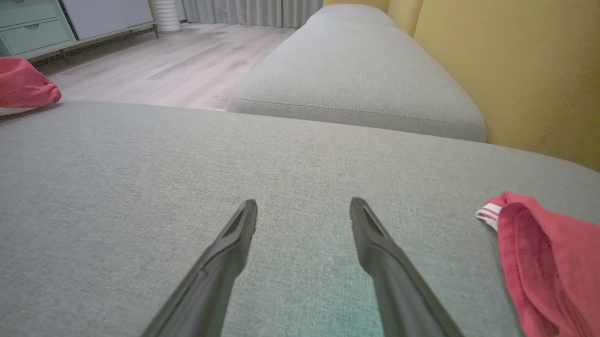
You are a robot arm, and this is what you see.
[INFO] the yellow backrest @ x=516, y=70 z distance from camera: 42.3cm
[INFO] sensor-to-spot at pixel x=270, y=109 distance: 46.5cm
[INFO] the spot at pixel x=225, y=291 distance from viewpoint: 7.2cm
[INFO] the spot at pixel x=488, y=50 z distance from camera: 51.6cm
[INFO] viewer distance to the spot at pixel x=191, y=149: 23.8cm
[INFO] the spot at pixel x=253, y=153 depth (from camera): 23.6cm
